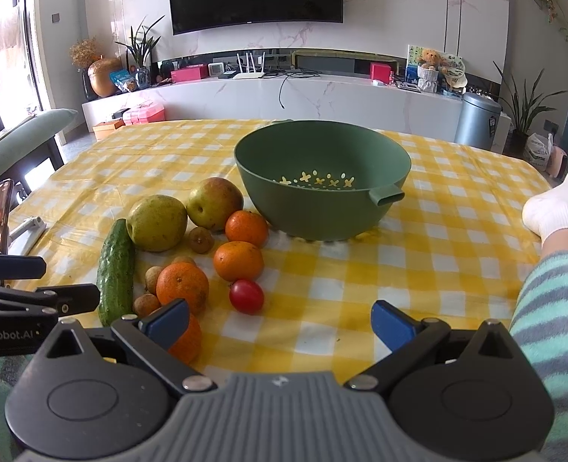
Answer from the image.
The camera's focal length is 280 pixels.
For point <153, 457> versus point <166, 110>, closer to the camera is point <153, 457>.
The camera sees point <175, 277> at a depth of 8.7 inches.
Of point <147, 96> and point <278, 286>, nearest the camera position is point <278, 286>.
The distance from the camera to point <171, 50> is 70.0 inches.
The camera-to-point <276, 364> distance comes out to 7.8 inches.
